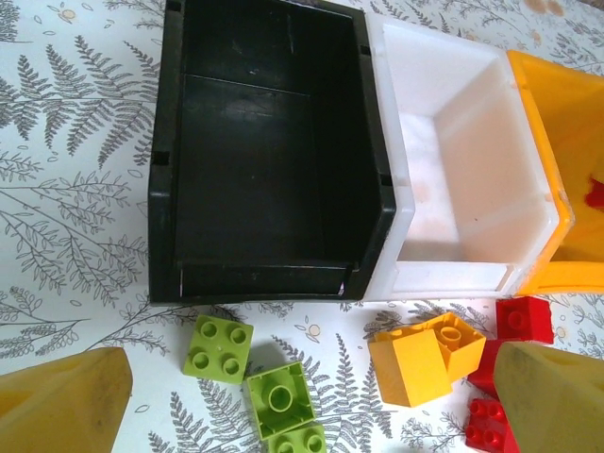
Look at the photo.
If I add a logo on one half, which half makes it overlap the orange-yellow brick near [411, 377], right or left? right
In photo terms, if a rope tied to the orange-yellow brick near [411, 377] is pulled leftwards, does the orange-yellow brick near [411, 377] move toward the centre or away from the centre? toward the centre
